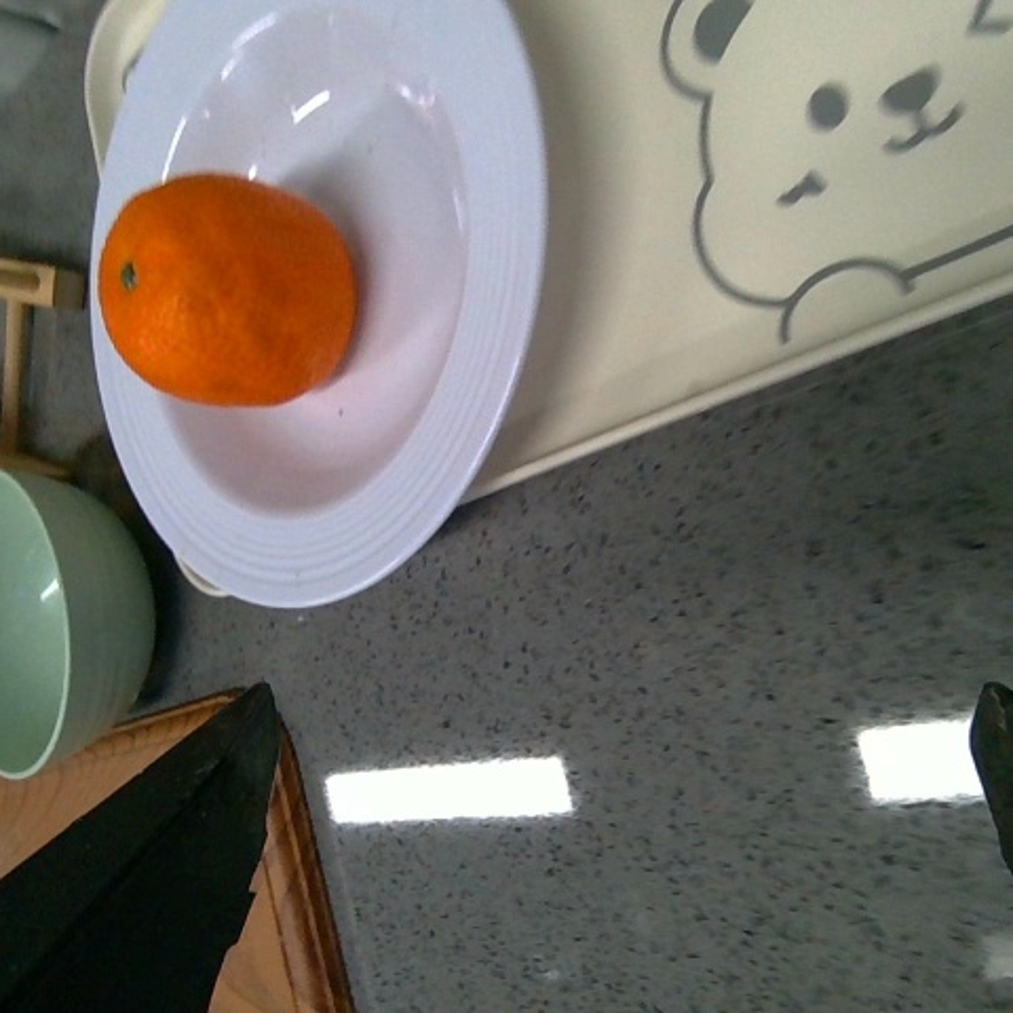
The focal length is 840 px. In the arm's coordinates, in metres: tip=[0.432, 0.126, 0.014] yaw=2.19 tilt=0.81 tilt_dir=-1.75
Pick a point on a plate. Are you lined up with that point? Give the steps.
Plate: pixel (389, 110)
Spot straight below the gripper: (868, 626)
Offset right in the image ≈ -0.152 m
Offset up in the image ≈ 0.161 m
Image right, in the arm's axes = (cos(yaw), sin(yaw)) = (cos(2.19), sin(2.19)) = (-0.580, 0.814)
Image up, in the arm's axes = (-sin(yaw), cos(yaw)) = (-0.814, -0.580)
Move = offset right × image right + offset up × image up = -0.152 × (-0.580, 0.814) + 0.161 × (-0.814, -0.580) = (-0.043, -0.217) m
Goal = tip + move = (0.432, 0.126) + (-0.043, -0.217) = (0.389, -0.091) m
Length of the move = √((-0.043)² + (-0.217)²) = 0.221 m
Lined up (within 0.02 m)? 0.221 ≥ 0.02, so no
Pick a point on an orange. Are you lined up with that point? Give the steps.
Orange: pixel (228, 290)
Spot straight below the gripper: (868, 626)
Offset right in the image ≈ -0.161 m
Offset up in the image ≈ 0.089 m
Image right, in the arm's axes = (cos(yaw), sin(yaw)) = (cos(2.19), sin(2.19)) = (-0.580, 0.814)
Image up, in the arm's axes = (-sin(yaw), cos(yaw)) = (-0.814, -0.580)
Move = offset right × image right + offset up × image up = -0.161 × (-0.580, 0.814) + 0.089 × (-0.814, -0.580) = (0.021, -0.183) m
Goal = tip + move = (0.432, 0.126) + (0.021, -0.183) = (0.453, -0.057) m
Length of the move = √(0.021² + (-0.183)²) = 0.184 m
Lined up (within 0.02 m)? 0.184 ≥ 0.02, so no
